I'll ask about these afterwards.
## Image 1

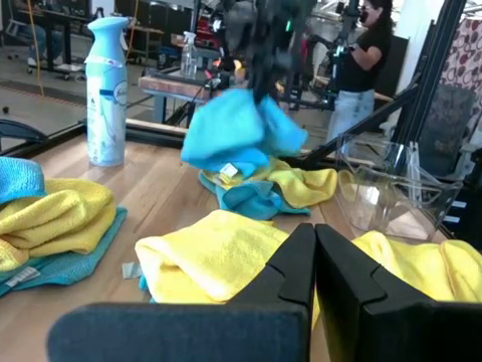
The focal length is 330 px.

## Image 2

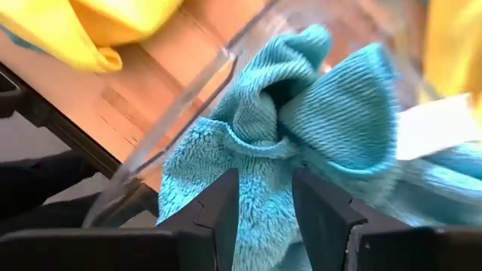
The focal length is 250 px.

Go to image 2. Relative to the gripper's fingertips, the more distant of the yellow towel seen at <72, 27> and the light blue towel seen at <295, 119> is the yellow towel.
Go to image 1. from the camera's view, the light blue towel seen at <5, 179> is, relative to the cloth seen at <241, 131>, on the left.
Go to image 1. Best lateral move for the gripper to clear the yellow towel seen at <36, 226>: right.
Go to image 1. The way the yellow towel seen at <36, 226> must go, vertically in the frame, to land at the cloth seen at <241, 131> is up.
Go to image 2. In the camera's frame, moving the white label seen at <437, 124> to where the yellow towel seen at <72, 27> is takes 18.3 centimetres to the left, 5.9 centimetres up and 4.1 centimetres forward.
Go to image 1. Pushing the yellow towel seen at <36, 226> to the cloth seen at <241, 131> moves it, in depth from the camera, farther
